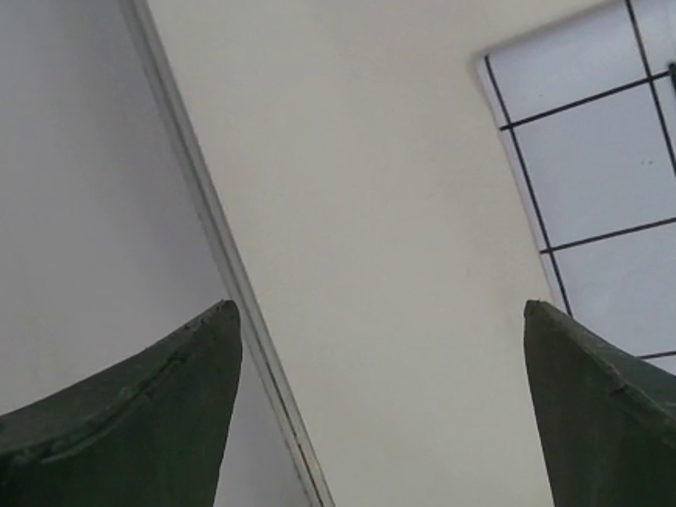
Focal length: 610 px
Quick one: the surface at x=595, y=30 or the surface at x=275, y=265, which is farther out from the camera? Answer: surface at x=275, y=265
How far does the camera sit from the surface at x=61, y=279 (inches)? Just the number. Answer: 17
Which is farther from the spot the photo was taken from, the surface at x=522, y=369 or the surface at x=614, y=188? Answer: surface at x=522, y=369
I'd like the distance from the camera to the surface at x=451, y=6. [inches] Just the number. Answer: 14
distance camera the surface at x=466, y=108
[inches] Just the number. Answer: 15
